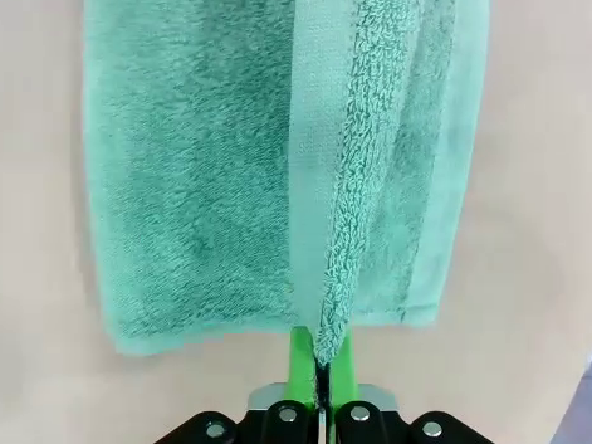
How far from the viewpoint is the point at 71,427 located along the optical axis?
0.686 feet

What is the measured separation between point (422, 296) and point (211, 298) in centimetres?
10.2

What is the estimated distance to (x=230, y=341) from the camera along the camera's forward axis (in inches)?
8.24

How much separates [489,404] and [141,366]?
217 millimetres

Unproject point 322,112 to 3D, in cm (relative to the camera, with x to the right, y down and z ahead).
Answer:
(0.8, -3.2, 13.2)

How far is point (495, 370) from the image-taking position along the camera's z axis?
0.254 metres

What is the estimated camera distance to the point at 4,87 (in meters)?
0.153

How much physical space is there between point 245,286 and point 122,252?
2.11 inches

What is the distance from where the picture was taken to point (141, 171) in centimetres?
16.5

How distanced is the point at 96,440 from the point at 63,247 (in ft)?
0.380

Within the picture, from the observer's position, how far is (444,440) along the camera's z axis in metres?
0.091

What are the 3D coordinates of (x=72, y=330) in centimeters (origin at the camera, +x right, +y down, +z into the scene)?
(-10.5, 4.9, 19.2)

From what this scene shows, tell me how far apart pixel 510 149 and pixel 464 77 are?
0.154 feet

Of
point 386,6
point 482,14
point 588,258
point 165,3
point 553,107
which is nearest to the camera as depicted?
point 386,6

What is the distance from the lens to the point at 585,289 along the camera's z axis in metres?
0.250

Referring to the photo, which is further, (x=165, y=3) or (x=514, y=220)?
(x=514, y=220)

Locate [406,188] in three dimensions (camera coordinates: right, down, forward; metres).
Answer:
(0.048, -0.015, 0.196)

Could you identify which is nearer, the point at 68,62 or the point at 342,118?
the point at 342,118

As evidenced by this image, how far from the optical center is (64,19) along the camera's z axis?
0.150 m

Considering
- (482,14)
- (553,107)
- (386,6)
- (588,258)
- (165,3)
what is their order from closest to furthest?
(386,6) < (165,3) < (482,14) < (553,107) < (588,258)

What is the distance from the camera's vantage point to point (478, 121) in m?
0.197

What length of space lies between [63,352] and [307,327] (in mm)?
132

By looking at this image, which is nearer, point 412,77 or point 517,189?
point 412,77
